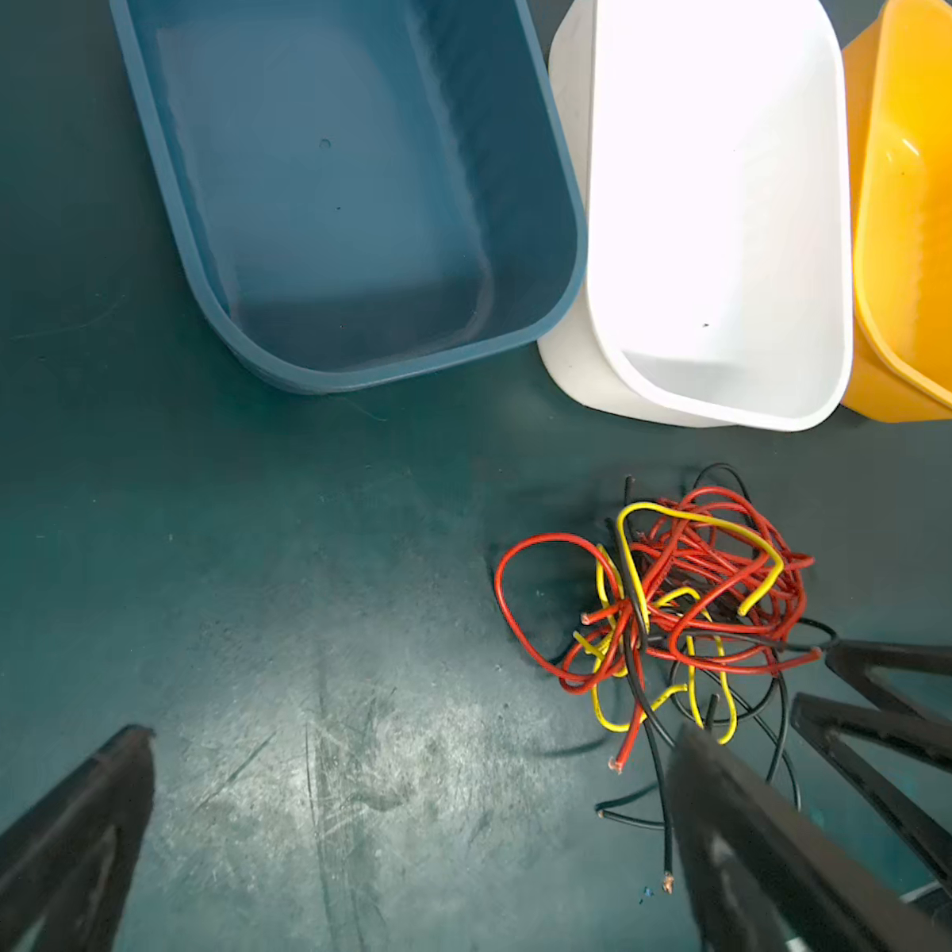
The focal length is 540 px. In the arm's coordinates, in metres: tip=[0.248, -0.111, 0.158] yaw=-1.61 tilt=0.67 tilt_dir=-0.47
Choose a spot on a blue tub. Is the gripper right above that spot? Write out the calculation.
Blue tub: at (339, 207)
Where the gripper would land: (293, 626)
Offset right in the picture ≈ 0.017 m
Offset up in the picture ≈ 0.186 m
Picture right, in the arm's axes = (cos(yaw), sin(yaw)) = (cos(-1.61), sin(-1.61)) = (-0.039, -0.999)
Picture up, in the arm's axes = (-sin(yaw), cos(yaw)) = (0.999, -0.039)
Move = offset right × picture right + offset up × picture up = 0.017 × (-0.039, -0.999) + 0.186 × (0.999, -0.039) = (0.185, -0.024) m
New position = tip + move = (0.248, -0.111) + (0.185, -0.024) = (0.433, -0.135) m
Length of the move = √(0.185² + (-0.024)²) = 0.187 m
Lined up (within 0.02 m)? 0.187 ≥ 0.02, so no
